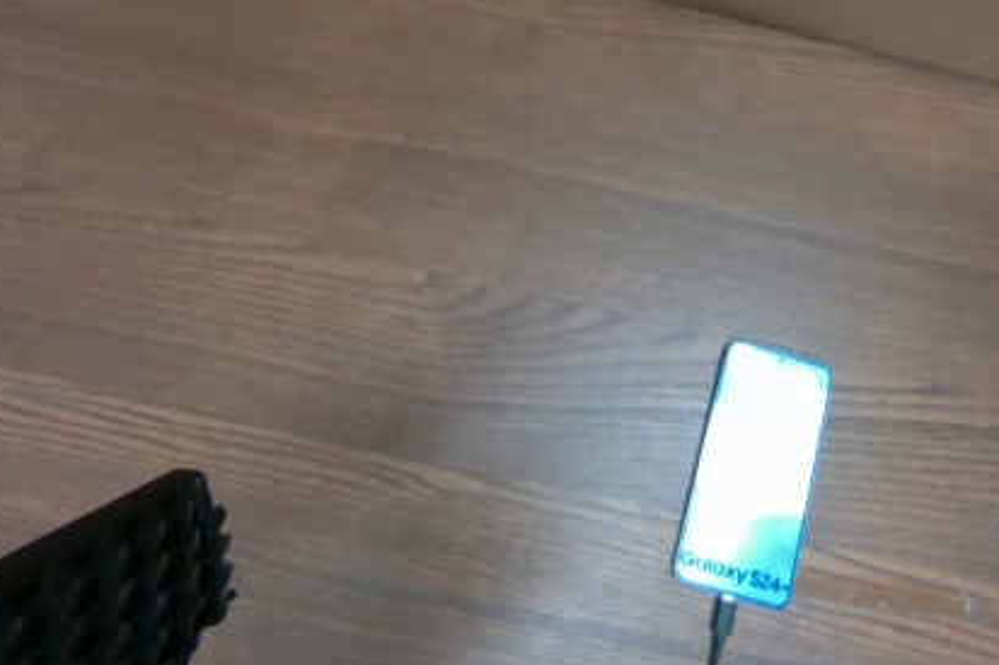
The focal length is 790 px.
Width across the phone @ (755,472), please.
A: 23.7 centimetres
B: 4.5 centimetres
C: 13.6 centimetres
D: 7.8 centimetres

D: 7.8 centimetres

The phone @ (755,472): how long?
A: 8.9 centimetres
B: 15.7 centimetres

B: 15.7 centimetres

Estimate the distance between the camera and the phone @ (755,472).
A: 100.5 centimetres
B: 13.0 centimetres
C: 25.8 centimetres
D: 50.9 centimetres

D: 50.9 centimetres

